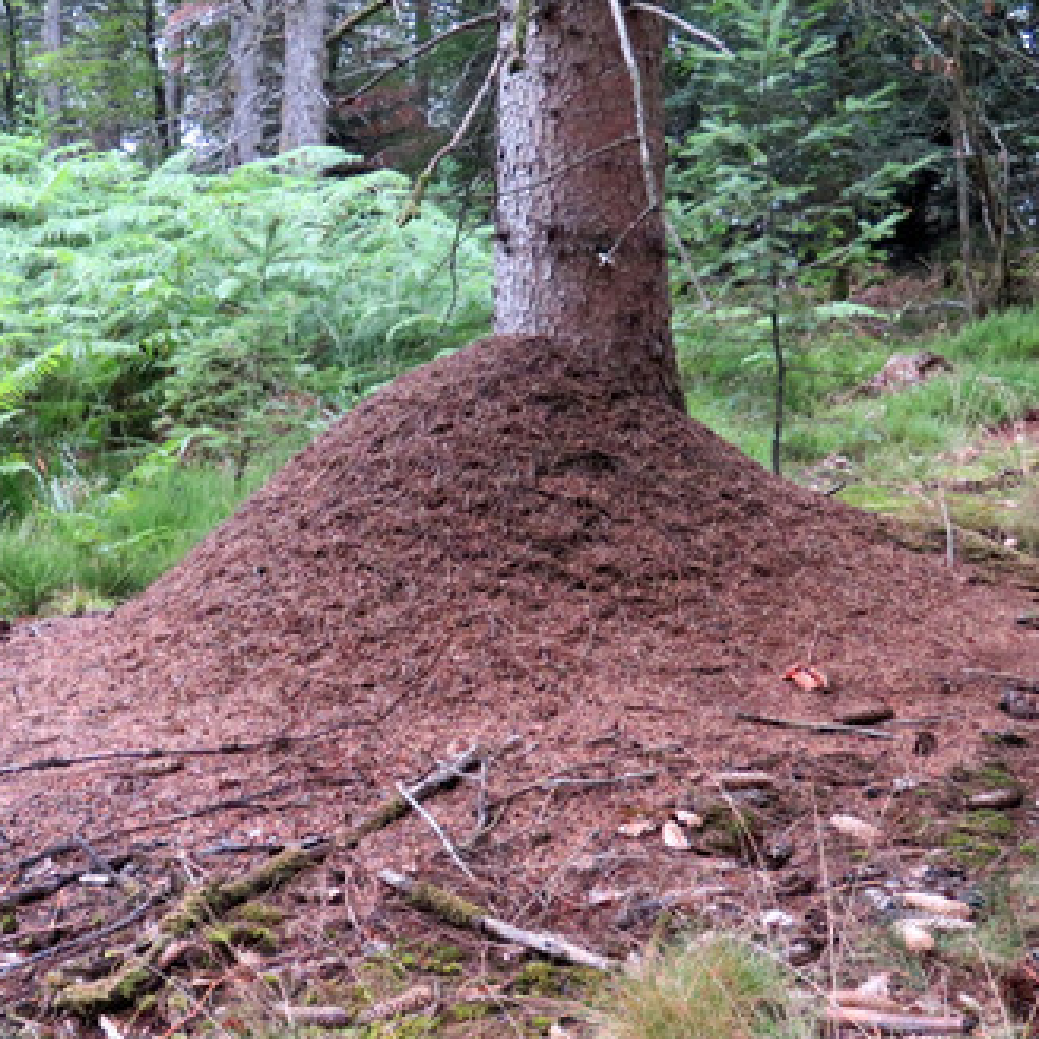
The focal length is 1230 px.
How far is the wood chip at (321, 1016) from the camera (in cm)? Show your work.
Endpoints: (281, 1015), (352, 1015)
Physical span ~ 11.0 cm
Span in pixels = 352 - 281 = 71 px
Depth = focal length * physical span / span in pixels = 1230 * 11.0 / 71 = 190.6 cm
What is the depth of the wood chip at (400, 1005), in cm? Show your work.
Endpoints: (355, 1015), (435, 994)
Physical span ~ 13.1 cm
Span in pixels = sqrt((435 - 355)**2 + (1015 - 994)**2) = 83 px
Depth = focal length * physical span / span in pixels = 1230 * 13.1 / 83 = 194.1 cm
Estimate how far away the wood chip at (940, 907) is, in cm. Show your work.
Endpoints: (898, 898), (972, 913)
Physical span ~ 12.8 cm
Span in pixels = sqrt((972 - 898)**2 + (913 - 898)**2) = 76 px
Depth = focal length * physical span / span in pixels = 1230 * 12.8 / 76 = 207.2 cm
